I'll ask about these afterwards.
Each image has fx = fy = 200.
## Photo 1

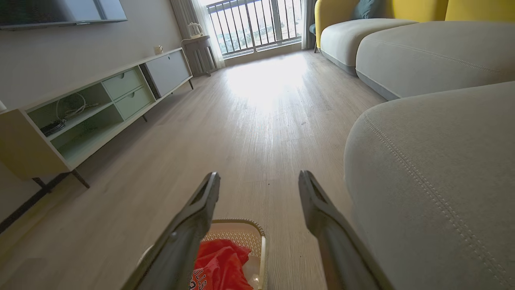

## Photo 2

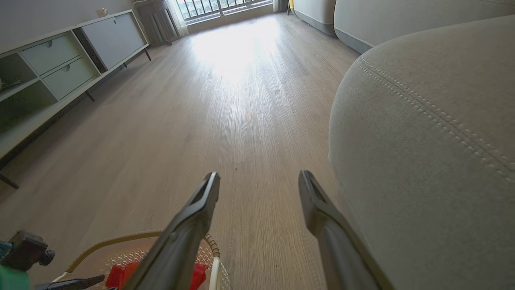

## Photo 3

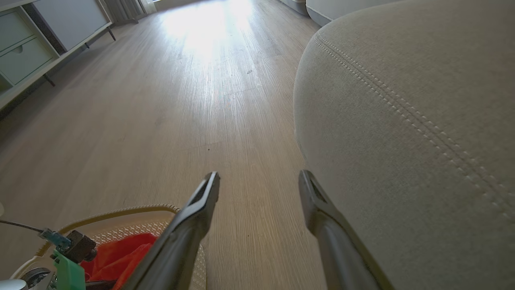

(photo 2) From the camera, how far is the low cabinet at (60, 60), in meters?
1.21
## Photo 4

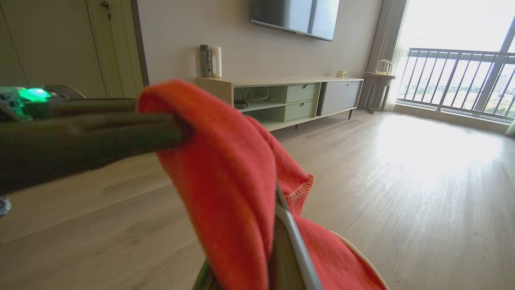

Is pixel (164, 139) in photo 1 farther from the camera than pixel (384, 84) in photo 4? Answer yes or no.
no
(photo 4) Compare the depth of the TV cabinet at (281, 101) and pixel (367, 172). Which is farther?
TV cabinet at (281, 101)
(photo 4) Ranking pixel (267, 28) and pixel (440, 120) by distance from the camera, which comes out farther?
pixel (440, 120)
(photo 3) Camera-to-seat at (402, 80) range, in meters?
0.17
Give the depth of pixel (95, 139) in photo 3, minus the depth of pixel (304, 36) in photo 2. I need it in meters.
-0.82
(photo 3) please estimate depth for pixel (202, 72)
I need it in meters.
1.12
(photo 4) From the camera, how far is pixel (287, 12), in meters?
1.74
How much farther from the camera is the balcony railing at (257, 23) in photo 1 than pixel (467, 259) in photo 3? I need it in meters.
3.49
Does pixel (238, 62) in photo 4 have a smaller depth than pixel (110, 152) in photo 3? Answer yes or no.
no
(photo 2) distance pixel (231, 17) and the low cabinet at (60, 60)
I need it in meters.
2.62
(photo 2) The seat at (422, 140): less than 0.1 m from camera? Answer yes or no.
no
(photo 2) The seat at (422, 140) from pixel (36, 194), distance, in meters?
1.29
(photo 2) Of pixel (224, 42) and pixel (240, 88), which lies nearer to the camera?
pixel (240, 88)
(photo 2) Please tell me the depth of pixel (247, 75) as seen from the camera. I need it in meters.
1.29
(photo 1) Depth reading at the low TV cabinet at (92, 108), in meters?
1.33
